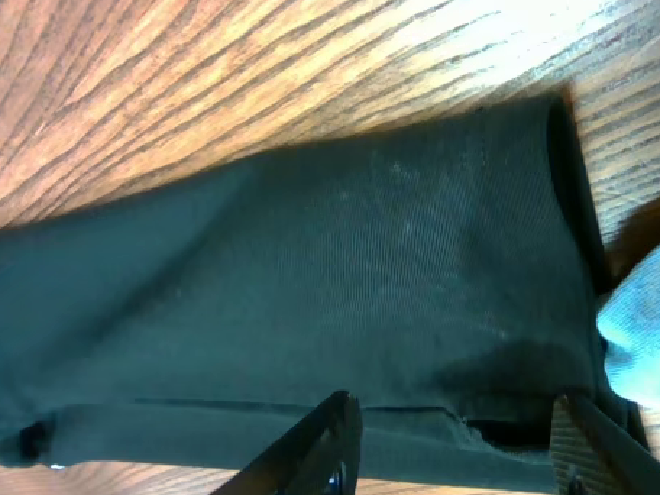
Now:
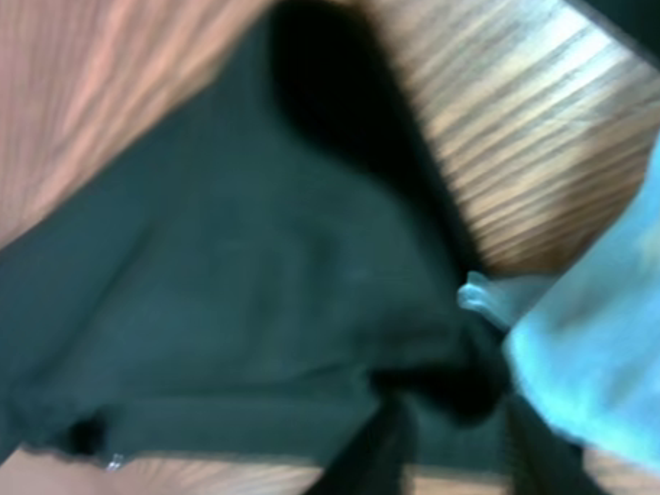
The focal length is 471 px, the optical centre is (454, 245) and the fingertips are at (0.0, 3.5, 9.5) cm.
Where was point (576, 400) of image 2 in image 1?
[659, 365]
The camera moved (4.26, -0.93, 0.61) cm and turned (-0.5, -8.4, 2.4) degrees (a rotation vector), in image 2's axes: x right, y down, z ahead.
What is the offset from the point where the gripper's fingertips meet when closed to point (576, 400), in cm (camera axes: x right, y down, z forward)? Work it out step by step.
Match in image 1: (659, 365)
Lens distortion: small
Corrected for the turn = (659, 365) rotated by (0.5, 8.4, -2.4) degrees = (752, 359)
Disparity in x = 752 - 576 = 176 px
Pixels from centre = 752 - 454 = 298 px
Depth = (focal length × move right - pixels from centre × move ahead) / disparity = (471 × 4.26 - 298 × 0.61) / 176 = (2006.46 - 181.78) / 176 = 1824.68 / 176 = 10.4 cm
Right of the camera = (x - centre x) × depth / focal length = (576 - 454) × 10.4 / 471 = 2.7 cm
Down from the camera = (y - centre y) × depth / focal length = (400 - 245) × 10.4 / 471 = 3.4 cm
From the fingertips = (right, down, depth) - fingertips = (2.7, 3.4, 10.4) - (0.0, 3.5, 9.5) = (2.7, -0.1, 0.9) cm
Between the fingers? maybe
